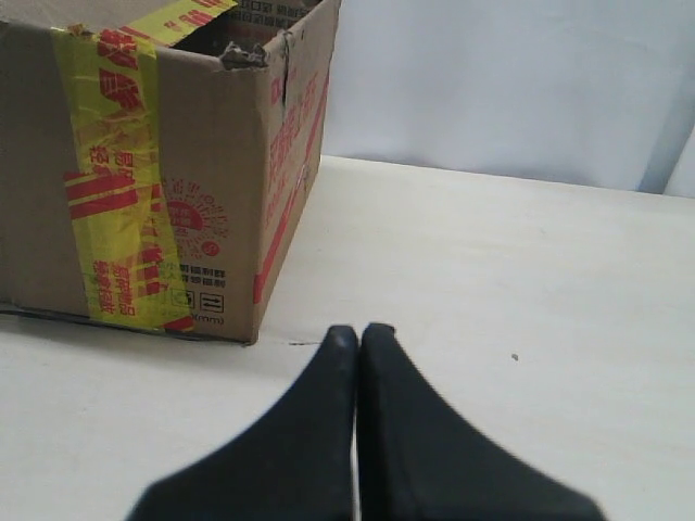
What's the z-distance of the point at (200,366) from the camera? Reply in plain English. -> 14.6 in, roughly.
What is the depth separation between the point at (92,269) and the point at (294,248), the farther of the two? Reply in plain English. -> Close to 5.5 in.
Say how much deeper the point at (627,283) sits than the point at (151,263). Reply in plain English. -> The point at (627,283) is 5.6 in farther back.
